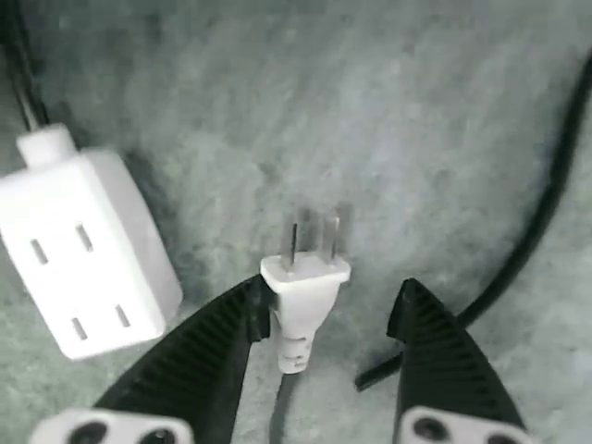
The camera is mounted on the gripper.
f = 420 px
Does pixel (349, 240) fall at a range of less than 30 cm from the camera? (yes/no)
Yes.
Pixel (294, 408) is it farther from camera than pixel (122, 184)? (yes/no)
Yes.
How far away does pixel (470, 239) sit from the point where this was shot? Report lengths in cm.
Approximately 12.5 cm.
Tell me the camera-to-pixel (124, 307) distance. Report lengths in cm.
Approximately 10.5 cm.
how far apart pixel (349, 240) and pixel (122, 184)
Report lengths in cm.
Approximately 6.4 cm.
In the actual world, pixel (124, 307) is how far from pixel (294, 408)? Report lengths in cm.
Approximately 7.6 cm.
